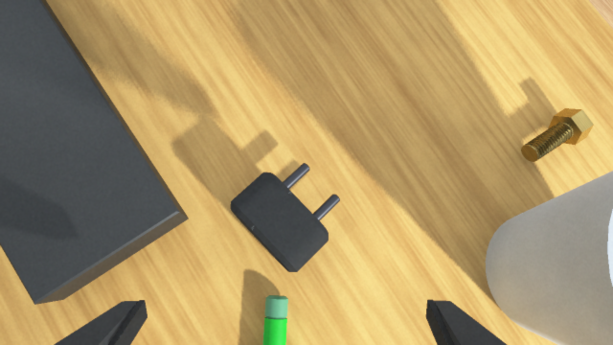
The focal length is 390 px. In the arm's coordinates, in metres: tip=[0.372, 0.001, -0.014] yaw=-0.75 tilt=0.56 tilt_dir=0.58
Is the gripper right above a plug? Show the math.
Plug: pixel (283, 218)
Where the gripper would land: (278, 297)
Error right in the image ≈ 0.001 m
Error up in the image ≈ 0.031 m
Image right, in the arm's axes = (cos(yaw), sin(yaw)) = (cos(-0.75), sin(-0.75)) = (0.732, -0.682)
Image up, in the arm's axes = (-sin(yaw), cos(yaw)) = (0.682, 0.732)
Move = error right · image right + error up · image up = 0.001 · (0.732, -0.682) + 0.031 · (0.682, 0.732) = (0.022, 0.022) m
New position = tip + move = (0.372, 0.001) + (0.022, 0.022) = (0.394, 0.023) m
Distance to move = √(0.022² + 0.022²) = 0.031 m
Lined up (within 0.02 m)? 0.031 ≥ 0.02, so no
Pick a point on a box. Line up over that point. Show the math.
Box: pixel (67, 163)
Where the gripper would land: (278, 297)
Error right in the image ≈ -0.082 m
Error up in the image ≈ 0.052 m
Image right, in the arm's axes = (cos(yaw), sin(yaw)) = (cos(-0.75), sin(-0.75)) = (0.732, -0.682)
Image up, in the arm's axes = (-sin(yaw), cos(yaw)) = (0.682, 0.732)
Move = error right · image right + error up · image up = -0.082 · (0.732, -0.682) + 0.052 · (0.682, 0.732) = (-0.025, 0.094) m
New position = tip + move = (0.372, 0.001) + (-0.025, 0.094) = (0.347, 0.095) m
Distance to move = √((-0.025)² + 0.094²) = 0.097 m
Lined up to begin with (within 0.02 m)? 0.097 ≥ 0.02, so no
